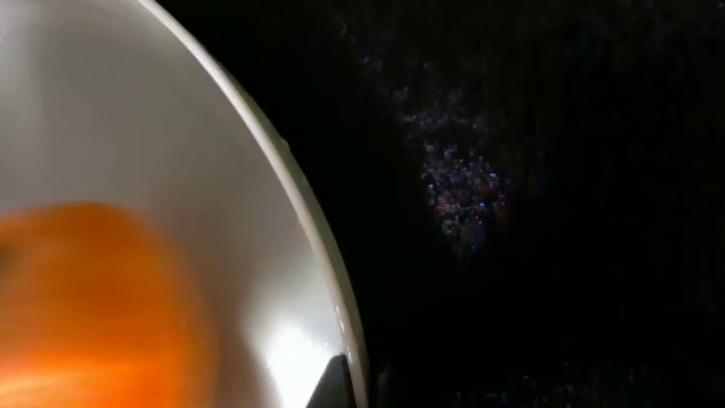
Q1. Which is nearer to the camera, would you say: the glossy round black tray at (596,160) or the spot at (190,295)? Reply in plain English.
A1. Pretty sure it's the glossy round black tray at (596,160).

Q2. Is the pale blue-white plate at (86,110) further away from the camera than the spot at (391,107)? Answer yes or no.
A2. yes

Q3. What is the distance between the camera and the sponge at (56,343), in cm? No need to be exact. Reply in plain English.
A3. Roughly 13 centimeters from the viewpoint.

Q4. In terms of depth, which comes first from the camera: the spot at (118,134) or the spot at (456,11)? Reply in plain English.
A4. Looks like the spot at (456,11).

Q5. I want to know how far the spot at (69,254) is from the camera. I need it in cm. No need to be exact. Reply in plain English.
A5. Somewhere near 13 centimeters.

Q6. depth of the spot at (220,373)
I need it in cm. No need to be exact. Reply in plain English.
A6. 12 centimeters, roughly.

